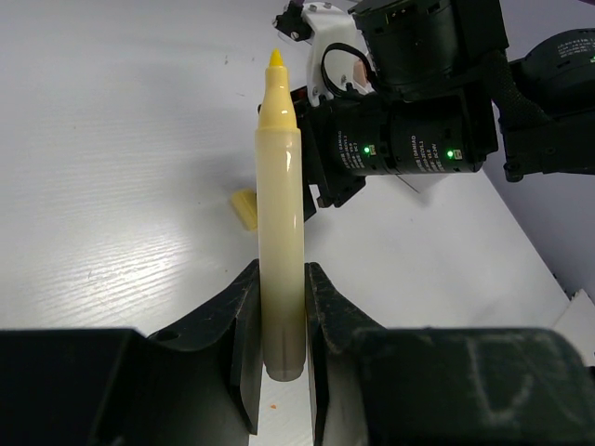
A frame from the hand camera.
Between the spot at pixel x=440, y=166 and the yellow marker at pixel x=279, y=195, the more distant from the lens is the spot at pixel x=440, y=166.
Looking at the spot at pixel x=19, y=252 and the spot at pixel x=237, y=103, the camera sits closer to the spot at pixel x=19, y=252.
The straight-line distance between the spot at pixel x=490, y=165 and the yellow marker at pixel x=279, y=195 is 73.9 cm.
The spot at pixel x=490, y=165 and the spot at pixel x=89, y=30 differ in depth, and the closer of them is the spot at pixel x=89, y=30.
